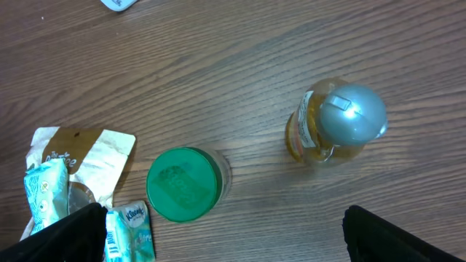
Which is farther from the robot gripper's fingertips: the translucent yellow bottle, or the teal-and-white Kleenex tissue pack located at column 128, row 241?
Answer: The teal-and-white Kleenex tissue pack.
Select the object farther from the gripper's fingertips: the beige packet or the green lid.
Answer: The beige packet.
